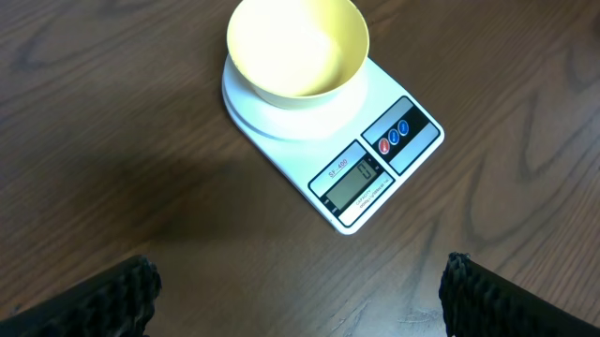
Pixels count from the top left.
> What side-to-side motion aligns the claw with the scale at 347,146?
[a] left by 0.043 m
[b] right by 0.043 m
[b] right by 0.043 m
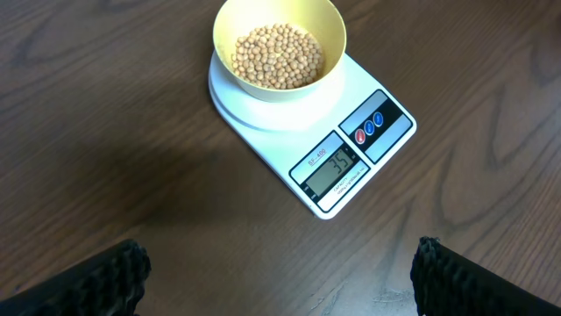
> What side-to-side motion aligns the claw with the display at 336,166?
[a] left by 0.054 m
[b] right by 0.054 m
[b] right by 0.054 m
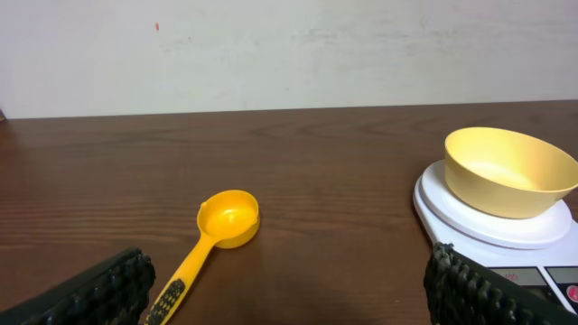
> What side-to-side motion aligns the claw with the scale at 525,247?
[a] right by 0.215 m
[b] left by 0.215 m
[a] right by 0.215 m
